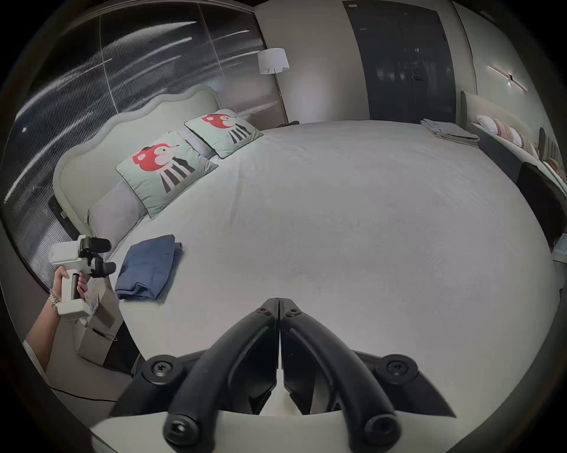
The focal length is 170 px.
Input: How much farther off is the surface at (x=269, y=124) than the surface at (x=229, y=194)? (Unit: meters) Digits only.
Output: 1.560
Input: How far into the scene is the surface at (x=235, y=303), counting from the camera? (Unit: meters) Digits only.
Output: 0.235
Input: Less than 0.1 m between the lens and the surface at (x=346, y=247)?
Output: no
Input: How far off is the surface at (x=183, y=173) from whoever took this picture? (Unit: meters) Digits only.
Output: 0.659
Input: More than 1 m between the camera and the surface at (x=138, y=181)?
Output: no
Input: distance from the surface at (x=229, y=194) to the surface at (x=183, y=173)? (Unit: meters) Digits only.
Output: 0.356
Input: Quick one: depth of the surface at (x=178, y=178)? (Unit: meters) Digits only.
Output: 0.644
